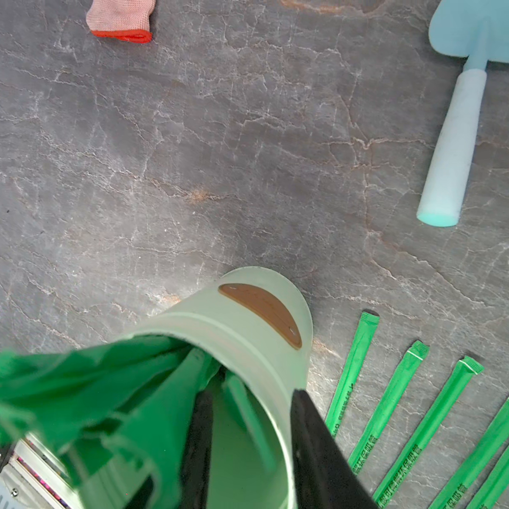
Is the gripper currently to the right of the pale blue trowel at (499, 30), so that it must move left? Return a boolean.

false

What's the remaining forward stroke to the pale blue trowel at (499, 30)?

17.8 centimeters

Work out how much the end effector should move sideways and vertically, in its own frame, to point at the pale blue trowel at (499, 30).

17.2 centimeters right, then 12.5 centimeters up

